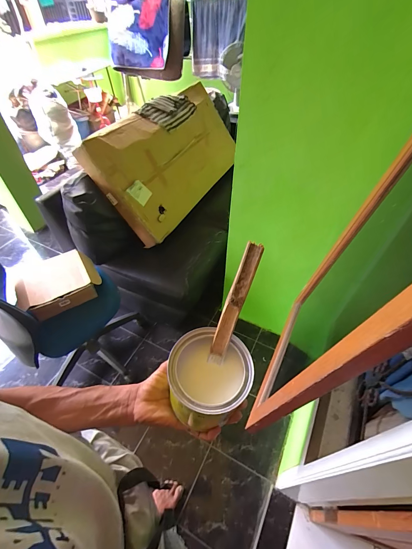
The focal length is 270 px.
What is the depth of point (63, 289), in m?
1.146
